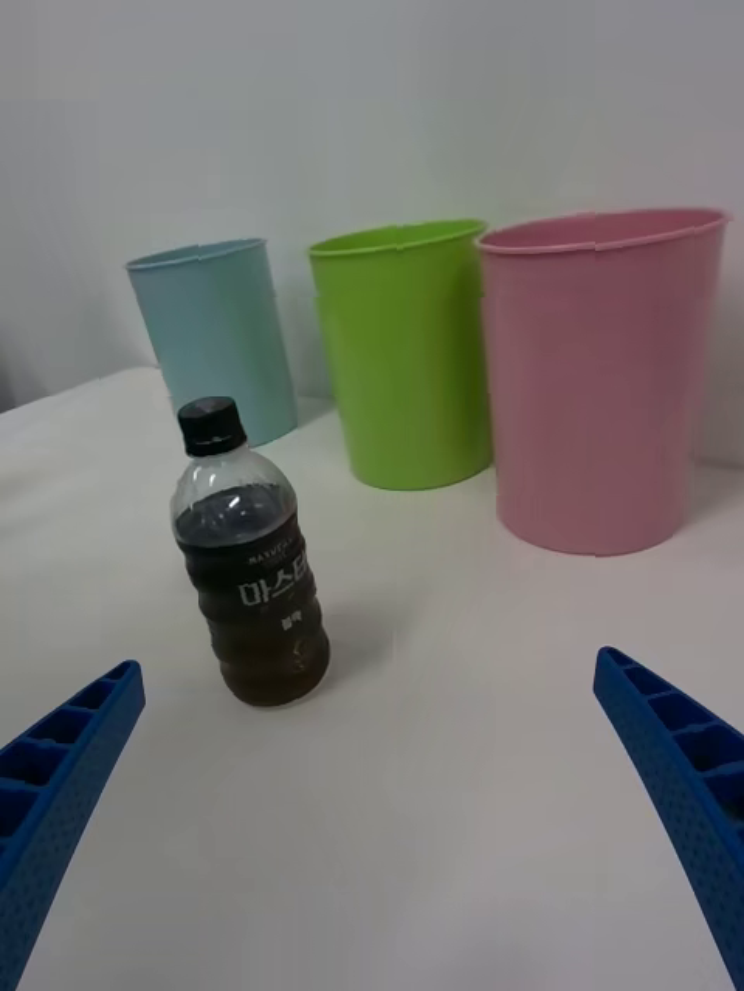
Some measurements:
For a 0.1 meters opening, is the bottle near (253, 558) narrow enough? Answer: Yes
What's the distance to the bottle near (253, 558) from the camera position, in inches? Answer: Roughly 12.4 inches from the viewpoint.
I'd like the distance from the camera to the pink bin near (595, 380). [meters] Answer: 0.395 meters.
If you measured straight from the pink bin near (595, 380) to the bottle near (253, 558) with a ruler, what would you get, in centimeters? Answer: I get 24.7 centimeters.
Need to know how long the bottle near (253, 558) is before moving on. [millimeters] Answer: around 184 millimeters
